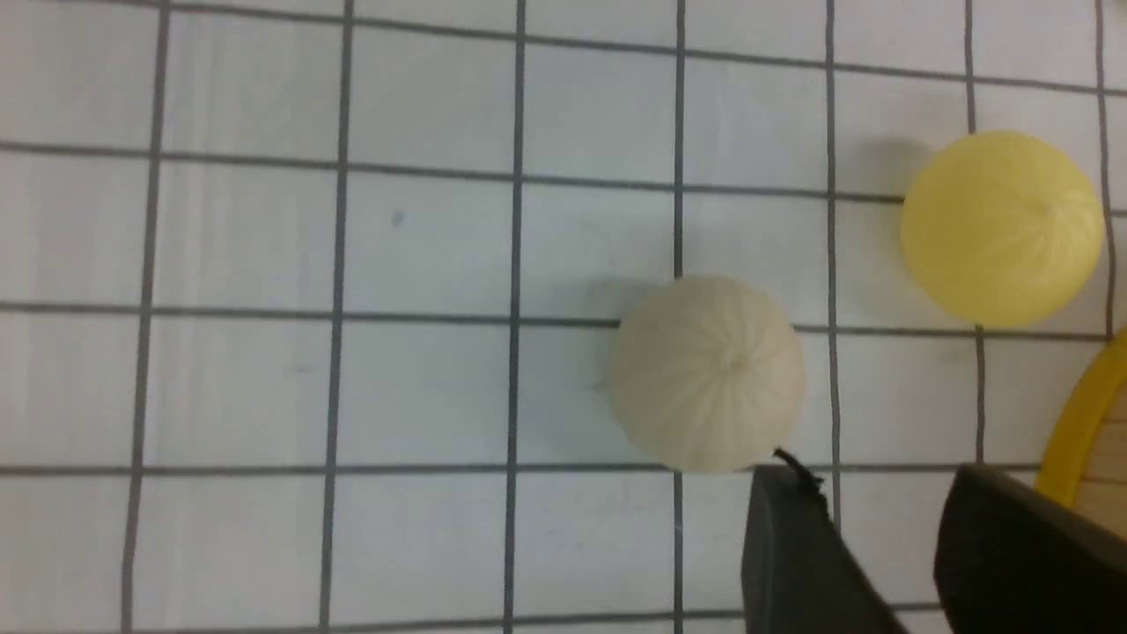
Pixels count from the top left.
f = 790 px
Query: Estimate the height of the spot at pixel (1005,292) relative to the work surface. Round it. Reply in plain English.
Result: Its height is 3 centimetres.
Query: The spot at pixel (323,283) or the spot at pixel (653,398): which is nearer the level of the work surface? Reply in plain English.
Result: The spot at pixel (323,283) is lower.
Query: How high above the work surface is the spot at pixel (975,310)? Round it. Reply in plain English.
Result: It's 2 centimetres up.
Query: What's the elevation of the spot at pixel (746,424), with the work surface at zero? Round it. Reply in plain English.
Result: Its height is 2 centimetres.
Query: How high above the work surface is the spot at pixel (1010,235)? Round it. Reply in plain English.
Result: It's 3 centimetres up.
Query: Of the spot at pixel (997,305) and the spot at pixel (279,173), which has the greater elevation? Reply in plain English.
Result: It's the spot at pixel (997,305).
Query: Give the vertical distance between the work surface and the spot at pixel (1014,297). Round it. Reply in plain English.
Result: Its height is 3 centimetres.
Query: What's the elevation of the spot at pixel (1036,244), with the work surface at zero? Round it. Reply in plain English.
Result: Its height is 4 centimetres.
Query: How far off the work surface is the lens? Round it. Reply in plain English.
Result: It's 22 centimetres up.
